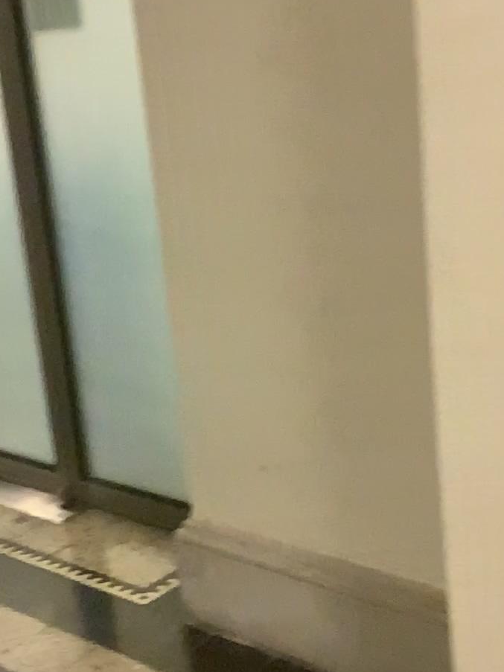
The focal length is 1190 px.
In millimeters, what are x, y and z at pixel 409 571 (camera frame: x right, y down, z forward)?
(337, 505, 2568)

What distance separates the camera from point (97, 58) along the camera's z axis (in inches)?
130

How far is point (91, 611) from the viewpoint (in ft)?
10.2

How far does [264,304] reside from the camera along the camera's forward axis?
2.64 m

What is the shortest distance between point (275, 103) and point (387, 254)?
403 millimetres

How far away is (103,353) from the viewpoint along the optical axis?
3613mm

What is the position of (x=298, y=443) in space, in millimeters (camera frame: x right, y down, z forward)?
(105, 246, 2732)

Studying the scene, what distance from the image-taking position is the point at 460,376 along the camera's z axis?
75.5 inches

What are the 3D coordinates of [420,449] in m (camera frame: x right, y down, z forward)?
(0.35, 0.23, 2.48)

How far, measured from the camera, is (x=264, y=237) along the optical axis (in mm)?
2599

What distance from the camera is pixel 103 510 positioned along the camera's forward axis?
12.1 feet

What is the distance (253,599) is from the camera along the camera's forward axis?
288 centimetres

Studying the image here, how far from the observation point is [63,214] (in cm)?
357
